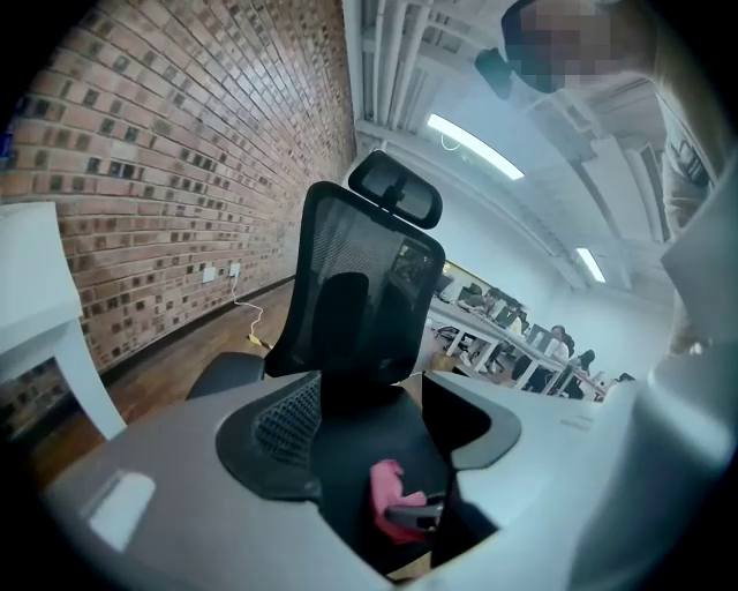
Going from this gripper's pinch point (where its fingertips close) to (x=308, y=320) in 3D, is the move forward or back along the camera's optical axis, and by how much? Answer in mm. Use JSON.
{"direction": "forward", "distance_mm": 308}

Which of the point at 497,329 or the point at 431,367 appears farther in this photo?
the point at 431,367

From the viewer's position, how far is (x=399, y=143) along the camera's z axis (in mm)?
1917

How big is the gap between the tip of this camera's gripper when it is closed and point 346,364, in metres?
0.412

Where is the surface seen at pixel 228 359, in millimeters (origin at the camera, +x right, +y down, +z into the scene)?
(-204, 98, 201)

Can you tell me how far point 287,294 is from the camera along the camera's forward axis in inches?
76.06

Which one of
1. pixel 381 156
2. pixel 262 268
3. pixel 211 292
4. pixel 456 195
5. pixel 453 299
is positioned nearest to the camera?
pixel 381 156

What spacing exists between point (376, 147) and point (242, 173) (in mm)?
2123

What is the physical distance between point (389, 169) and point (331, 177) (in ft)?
6.684

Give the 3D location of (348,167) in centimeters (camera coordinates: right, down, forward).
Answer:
(-36.2, -204.3, 251.0)

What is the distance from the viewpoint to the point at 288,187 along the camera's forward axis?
1296 millimetres

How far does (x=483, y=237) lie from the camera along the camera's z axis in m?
2.772

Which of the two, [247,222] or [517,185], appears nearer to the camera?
[247,222]

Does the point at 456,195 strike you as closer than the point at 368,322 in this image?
No

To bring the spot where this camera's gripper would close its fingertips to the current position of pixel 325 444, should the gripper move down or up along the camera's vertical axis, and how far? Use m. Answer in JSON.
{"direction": "down", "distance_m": 0.290}

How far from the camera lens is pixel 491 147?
1.214 metres

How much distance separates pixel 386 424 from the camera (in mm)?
418

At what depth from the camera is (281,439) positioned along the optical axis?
0.067m

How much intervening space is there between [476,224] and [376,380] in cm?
322.2

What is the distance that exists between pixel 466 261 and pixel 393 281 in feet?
9.917

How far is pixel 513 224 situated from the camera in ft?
7.861

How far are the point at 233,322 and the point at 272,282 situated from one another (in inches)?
30.40

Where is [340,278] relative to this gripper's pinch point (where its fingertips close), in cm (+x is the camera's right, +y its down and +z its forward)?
(-8.8, -8.8, 34.7)

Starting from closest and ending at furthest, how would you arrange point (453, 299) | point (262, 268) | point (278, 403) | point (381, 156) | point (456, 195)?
point (278, 403)
point (381, 156)
point (262, 268)
point (453, 299)
point (456, 195)

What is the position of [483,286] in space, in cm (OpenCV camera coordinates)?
(224.5, -9.7, 311.2)

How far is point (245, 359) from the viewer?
0.708 ft

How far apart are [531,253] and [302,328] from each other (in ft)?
13.981
